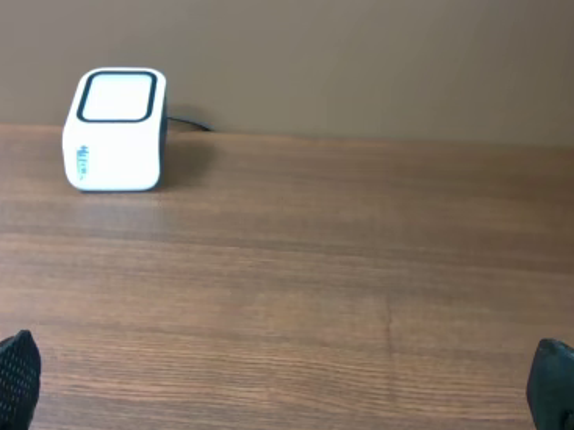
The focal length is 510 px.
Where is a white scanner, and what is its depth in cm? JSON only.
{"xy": [118, 118], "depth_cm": 48.9}
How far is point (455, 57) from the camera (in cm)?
58.5
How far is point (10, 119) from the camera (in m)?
0.639
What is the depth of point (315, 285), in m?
0.383
